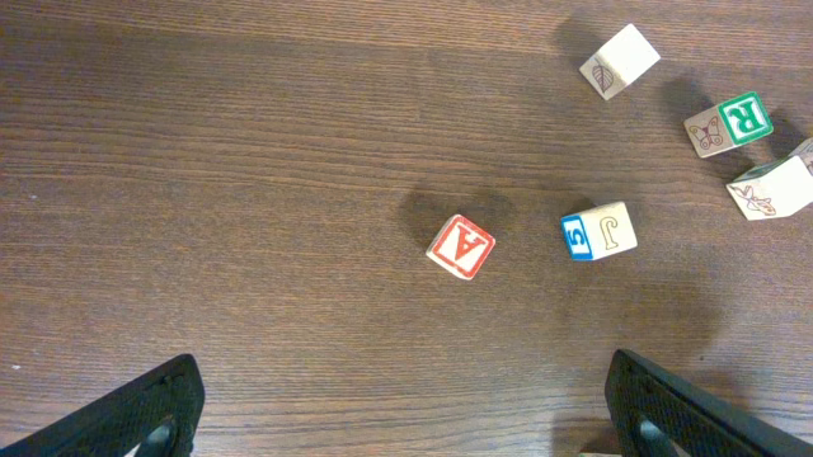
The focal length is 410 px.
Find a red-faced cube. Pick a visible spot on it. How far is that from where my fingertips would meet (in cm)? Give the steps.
Where the fingertips would meet: at (403, 375), depth: about 9.5 cm
Red-faced cube: at (461, 246), depth: about 25.0 cm
Ahead = object depth - fingertip depth = 25.0 - 9.5 = 15.5 cm
Right of the fingertips: about 3.4 cm
Down from the fingertips: about -2.3 cm
Straight-line distance = sqrt(ahead^2 + right^2 + down^2) = sqrt(15.5^2 + 3.4^2 + (-2.3)^2) = 16.0 cm
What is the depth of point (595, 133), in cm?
29.5
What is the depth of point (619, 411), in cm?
9.0
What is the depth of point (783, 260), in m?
0.29
